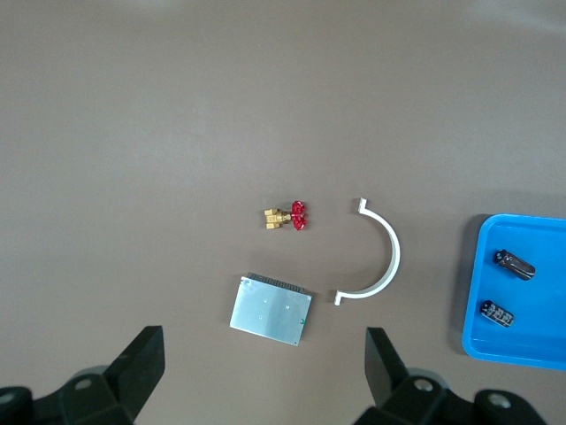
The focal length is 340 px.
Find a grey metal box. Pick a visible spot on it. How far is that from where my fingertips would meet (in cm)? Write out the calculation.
Where the fingertips would meet: at (264, 346), depth ≈ 16.4 cm
Grey metal box: at (271, 309), depth ≈ 61.6 cm
Ahead = object depth − fingertip depth = 61.6 − 16.4 = 45.2 cm
Right of the fingertips ≈ -1.5 cm
Down from the fingertips ≈ 10.5 cm
Total distance = √(ahead² + right² + down²) = √(45.2² + (-1.5)² + 10.5²) = 46.4 cm
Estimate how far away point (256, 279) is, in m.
0.62
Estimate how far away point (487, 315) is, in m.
0.60
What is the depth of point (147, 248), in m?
0.66
